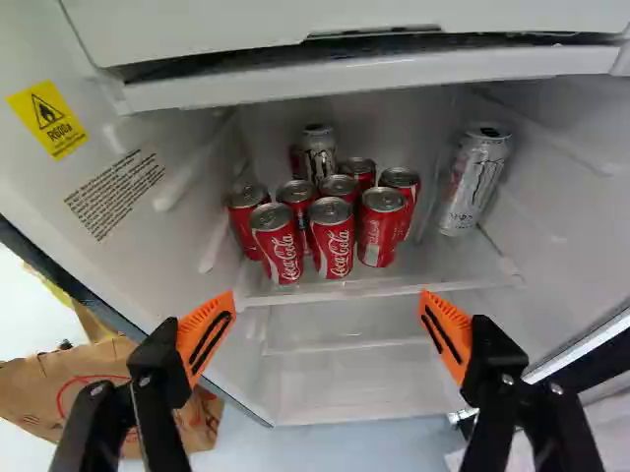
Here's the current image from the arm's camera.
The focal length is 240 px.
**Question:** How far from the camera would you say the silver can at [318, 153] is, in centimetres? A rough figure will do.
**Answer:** Roughly 35 cm.

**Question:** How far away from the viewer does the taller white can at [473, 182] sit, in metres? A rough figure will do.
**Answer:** Its depth is about 0.30 m.

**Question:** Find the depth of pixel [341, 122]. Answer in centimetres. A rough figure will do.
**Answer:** It's about 42 cm away.

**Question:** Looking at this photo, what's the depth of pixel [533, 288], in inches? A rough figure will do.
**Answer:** That's 12 in.

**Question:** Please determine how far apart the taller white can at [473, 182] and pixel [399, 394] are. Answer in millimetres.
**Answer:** 493 mm or so.

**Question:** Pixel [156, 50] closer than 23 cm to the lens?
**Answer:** Yes

